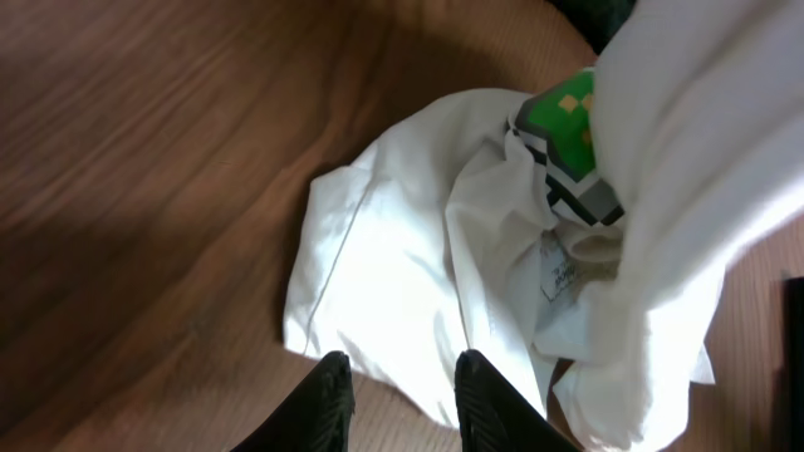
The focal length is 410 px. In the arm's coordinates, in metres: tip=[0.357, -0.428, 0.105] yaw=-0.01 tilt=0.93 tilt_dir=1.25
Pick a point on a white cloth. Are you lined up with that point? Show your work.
White cloth: pixel (417, 280)
Where the gripper would land if lowered vertically: (310, 384)
Error right in the picture ≈ 0.045 m
Error up in the picture ≈ 0.049 m
Picture right, in the arm's axes = (cos(yaw), sin(yaw)) = (cos(-0.01), sin(-0.01)) = (1.000, -0.010)
Picture up, in the arm's axes = (-sin(yaw), cos(yaw)) = (0.010, 1.000)
Move = error right × picture right + error up × picture up = 0.045 × (1.000, -0.010) + 0.049 × (0.010, 1.000) = (0.045, 0.049) m
Target = tip + move = (0.357, -0.428) + (0.045, 0.049) = (0.402, -0.379) m
Length of the move = √(0.045² + 0.049²) = 0.067 m
Lined up (within 0.02 m)? 0.067 ≥ 0.02, so no
